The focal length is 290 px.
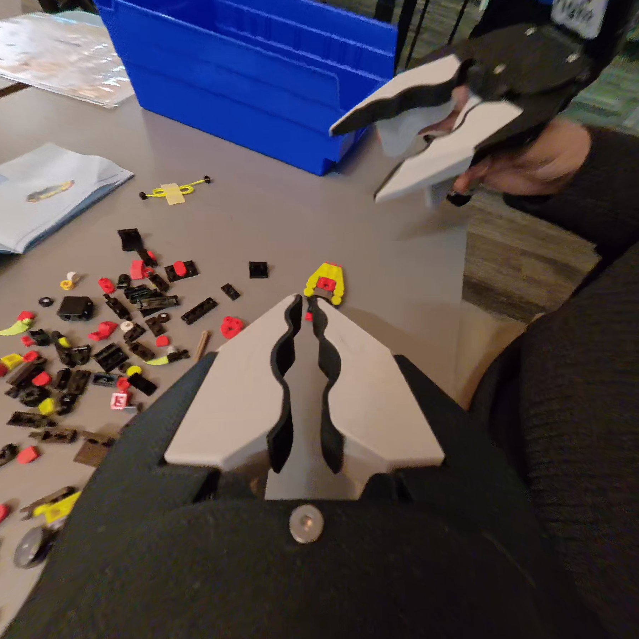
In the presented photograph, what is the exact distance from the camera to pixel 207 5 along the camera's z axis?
0.420m

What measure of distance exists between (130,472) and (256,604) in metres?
0.038

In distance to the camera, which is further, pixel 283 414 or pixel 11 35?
pixel 11 35

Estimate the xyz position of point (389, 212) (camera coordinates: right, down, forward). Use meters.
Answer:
(0.080, -0.123, 0.338)

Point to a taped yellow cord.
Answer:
(172, 189)

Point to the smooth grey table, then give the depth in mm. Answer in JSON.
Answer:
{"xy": [303, 215], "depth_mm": 312}

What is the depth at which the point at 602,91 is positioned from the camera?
3.060 m

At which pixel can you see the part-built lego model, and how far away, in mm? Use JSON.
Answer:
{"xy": [326, 282], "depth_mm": 248}

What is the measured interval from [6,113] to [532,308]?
64.38 inches

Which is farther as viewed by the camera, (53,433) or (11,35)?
(11,35)

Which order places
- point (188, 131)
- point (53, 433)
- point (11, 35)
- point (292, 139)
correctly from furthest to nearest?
1. point (11, 35)
2. point (188, 131)
3. point (292, 139)
4. point (53, 433)

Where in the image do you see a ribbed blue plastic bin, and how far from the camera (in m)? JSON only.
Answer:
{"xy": [251, 79], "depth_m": 0.295}

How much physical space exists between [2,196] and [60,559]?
0.355m

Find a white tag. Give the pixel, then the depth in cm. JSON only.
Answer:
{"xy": [576, 8], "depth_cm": 18.8}

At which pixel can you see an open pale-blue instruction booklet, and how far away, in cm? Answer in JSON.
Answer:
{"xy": [44, 193], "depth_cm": 26.6}

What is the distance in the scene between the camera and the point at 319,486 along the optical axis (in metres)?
0.173

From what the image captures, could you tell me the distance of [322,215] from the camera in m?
0.317

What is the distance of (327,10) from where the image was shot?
0.391 meters

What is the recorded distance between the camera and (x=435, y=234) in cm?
32.8

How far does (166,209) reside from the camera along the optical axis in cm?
28.5

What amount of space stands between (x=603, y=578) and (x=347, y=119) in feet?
1.017

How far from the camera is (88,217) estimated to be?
0.263m

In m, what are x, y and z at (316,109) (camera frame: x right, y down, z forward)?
(-0.004, -0.210, 0.294)
